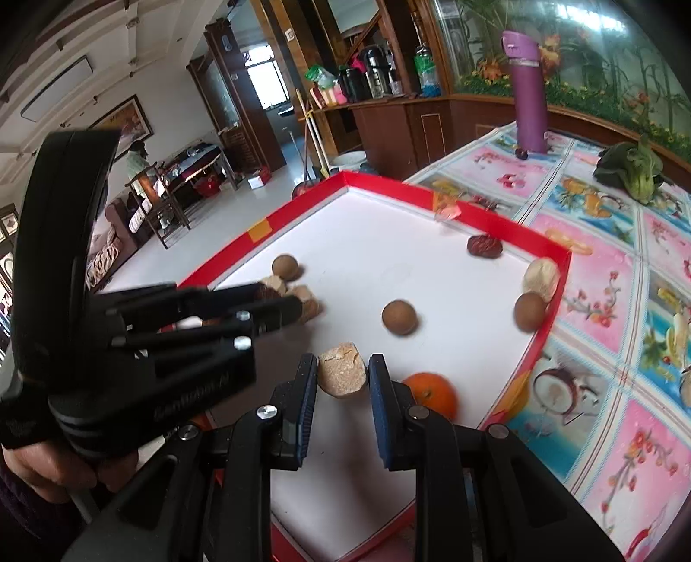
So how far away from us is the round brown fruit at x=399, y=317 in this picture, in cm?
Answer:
about 15.2 cm
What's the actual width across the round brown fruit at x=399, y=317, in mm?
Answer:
about 22 mm
